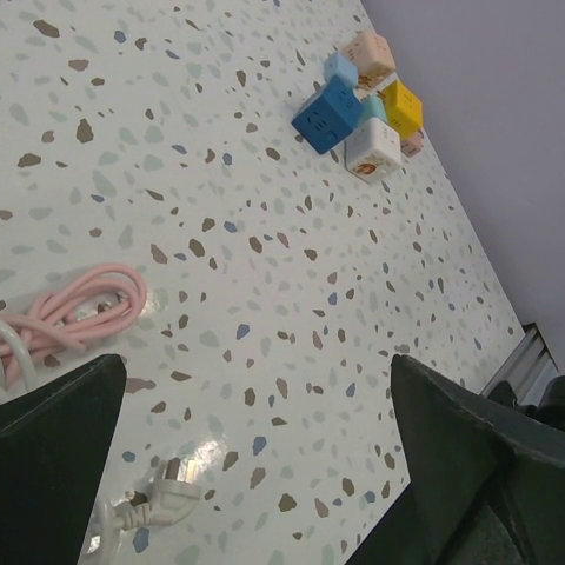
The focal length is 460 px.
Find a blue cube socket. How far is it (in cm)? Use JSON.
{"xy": [326, 118], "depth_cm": 55.5}
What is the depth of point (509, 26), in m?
0.717
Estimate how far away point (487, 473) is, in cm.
8.1
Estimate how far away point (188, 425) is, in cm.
36.8
